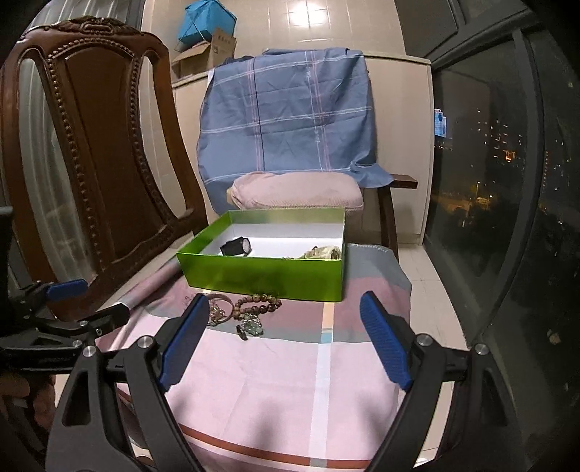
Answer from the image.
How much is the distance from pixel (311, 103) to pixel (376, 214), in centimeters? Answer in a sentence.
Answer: From pixel (311, 103) to pixel (376, 214) it is 71.5 cm.
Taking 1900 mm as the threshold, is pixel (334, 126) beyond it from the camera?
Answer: No
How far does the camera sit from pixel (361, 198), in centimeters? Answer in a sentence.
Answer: Pixel (361, 198) is at a depth of 56.9 cm.
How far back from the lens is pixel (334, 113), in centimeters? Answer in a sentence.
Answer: The depth of pixel (334, 113) is 99.2 cm.
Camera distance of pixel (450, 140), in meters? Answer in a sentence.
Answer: From the lens, pixel (450, 140) is about 0.830 m away.
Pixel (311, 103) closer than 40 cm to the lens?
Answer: No
